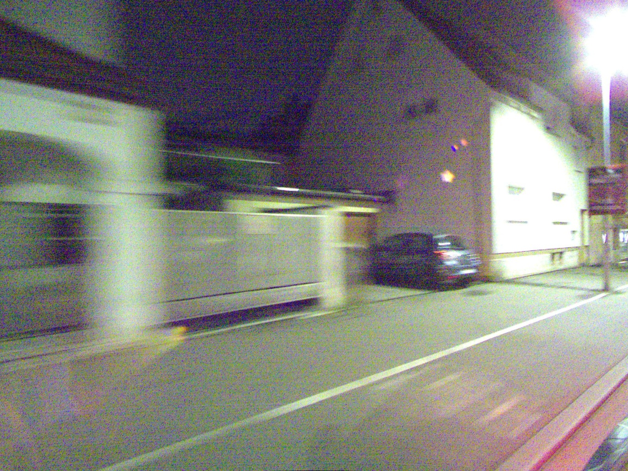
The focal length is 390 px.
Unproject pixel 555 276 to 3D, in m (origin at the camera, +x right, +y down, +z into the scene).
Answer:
(7.75, 1.26, 12.43)

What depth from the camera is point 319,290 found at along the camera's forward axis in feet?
23.9

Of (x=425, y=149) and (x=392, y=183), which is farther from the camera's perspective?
(x=392, y=183)

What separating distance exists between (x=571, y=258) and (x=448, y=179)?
731 centimetres

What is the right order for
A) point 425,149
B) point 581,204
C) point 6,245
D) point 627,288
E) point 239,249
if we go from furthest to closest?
point 581,204, point 425,149, point 627,288, point 239,249, point 6,245

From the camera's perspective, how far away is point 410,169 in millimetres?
13885

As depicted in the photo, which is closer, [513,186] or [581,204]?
[513,186]

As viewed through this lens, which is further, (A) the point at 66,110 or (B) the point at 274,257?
(B) the point at 274,257

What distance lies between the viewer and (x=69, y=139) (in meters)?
4.52

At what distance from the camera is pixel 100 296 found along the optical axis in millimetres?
4873

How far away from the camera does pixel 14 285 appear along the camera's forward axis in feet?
14.2

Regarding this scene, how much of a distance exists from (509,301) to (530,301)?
1.54 ft

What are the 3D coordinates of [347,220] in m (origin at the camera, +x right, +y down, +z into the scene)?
(1.20, -0.50, 13.84)

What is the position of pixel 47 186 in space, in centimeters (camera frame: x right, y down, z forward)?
(-389, -69, 573)

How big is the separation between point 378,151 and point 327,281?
8.89 m

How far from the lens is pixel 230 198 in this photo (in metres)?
10.6

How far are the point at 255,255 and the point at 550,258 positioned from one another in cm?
1263

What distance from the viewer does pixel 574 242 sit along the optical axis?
1577cm

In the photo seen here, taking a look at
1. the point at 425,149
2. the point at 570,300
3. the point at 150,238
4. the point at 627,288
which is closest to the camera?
the point at 150,238

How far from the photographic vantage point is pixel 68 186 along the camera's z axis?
19.3ft

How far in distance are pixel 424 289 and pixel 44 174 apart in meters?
8.28

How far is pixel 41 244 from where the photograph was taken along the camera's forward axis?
176 inches

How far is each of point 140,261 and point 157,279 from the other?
0.34m
